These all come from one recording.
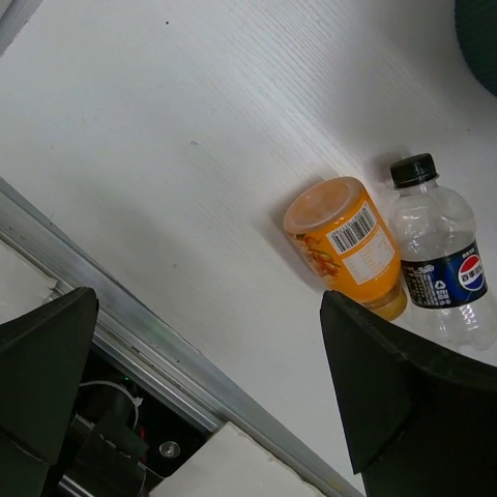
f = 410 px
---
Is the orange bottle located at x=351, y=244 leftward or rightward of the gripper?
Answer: right
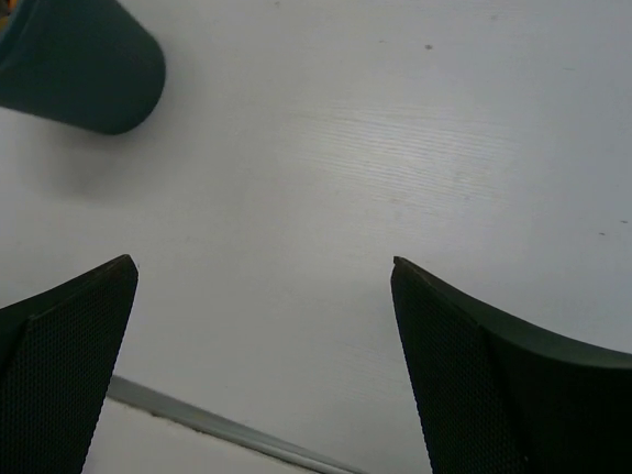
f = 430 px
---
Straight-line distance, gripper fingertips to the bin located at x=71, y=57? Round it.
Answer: 41 cm
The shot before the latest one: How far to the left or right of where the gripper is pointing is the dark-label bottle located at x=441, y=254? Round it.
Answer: right by 16 cm
